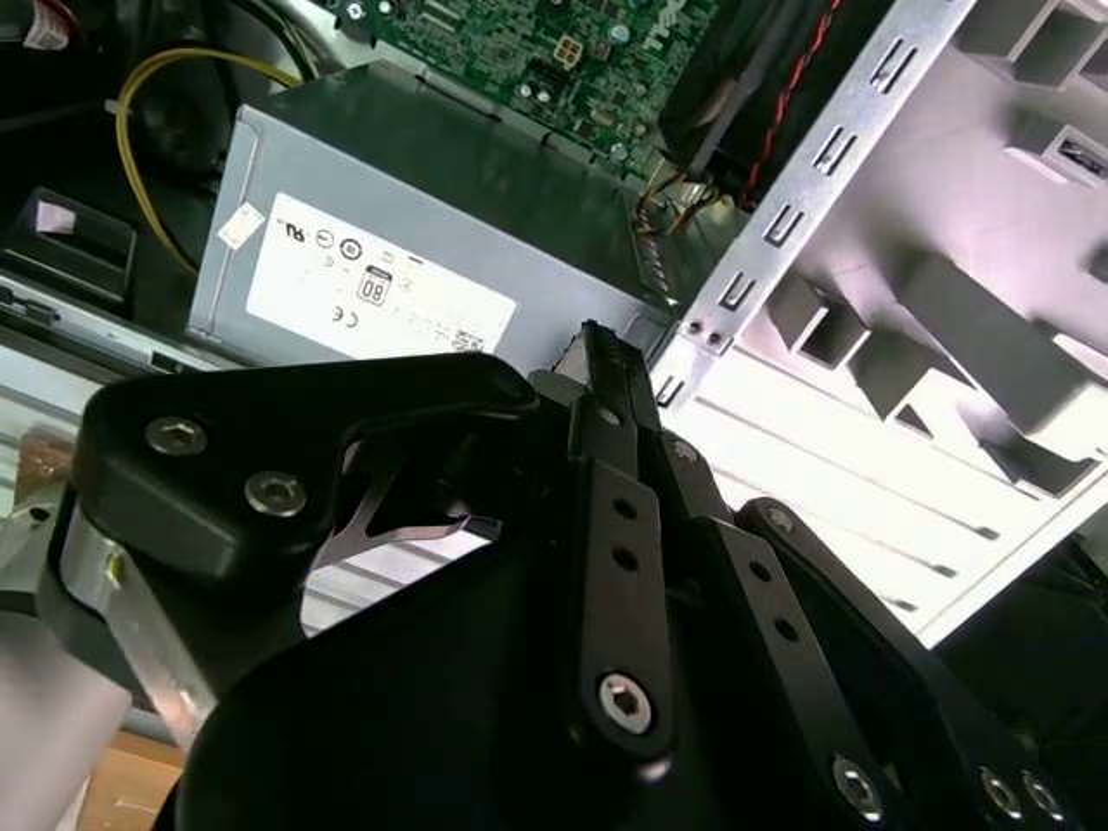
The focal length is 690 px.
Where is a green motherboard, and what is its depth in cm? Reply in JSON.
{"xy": [591, 68], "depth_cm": 30.7}
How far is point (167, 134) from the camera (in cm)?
33.7
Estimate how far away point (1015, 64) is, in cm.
29.7
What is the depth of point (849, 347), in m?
0.341
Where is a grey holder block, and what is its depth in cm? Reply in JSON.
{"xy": [1051, 399], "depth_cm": 24.5}
